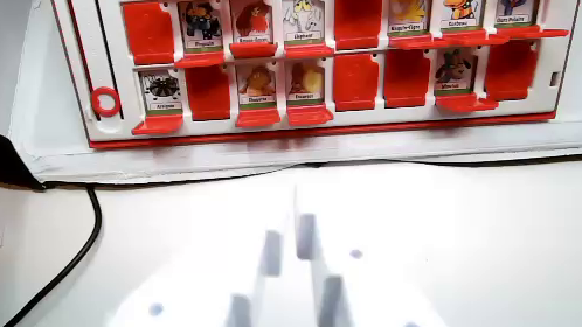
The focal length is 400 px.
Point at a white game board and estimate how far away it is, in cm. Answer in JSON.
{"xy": [60, 30], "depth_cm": 25.3}
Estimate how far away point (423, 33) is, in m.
0.26
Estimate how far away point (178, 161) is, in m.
0.28
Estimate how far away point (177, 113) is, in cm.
28.1
